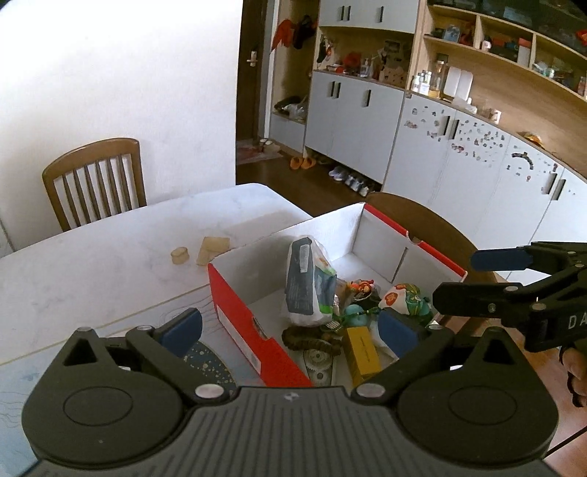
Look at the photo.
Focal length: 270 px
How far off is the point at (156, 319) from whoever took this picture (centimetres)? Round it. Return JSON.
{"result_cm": 36}

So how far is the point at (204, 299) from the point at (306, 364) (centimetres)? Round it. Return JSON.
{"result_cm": 19}

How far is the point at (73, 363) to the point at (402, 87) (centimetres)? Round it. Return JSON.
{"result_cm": 229}

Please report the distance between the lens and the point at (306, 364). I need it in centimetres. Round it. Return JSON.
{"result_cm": 32}

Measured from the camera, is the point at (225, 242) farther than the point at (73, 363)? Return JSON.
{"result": true}

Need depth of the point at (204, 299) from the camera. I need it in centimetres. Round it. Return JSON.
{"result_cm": 40}

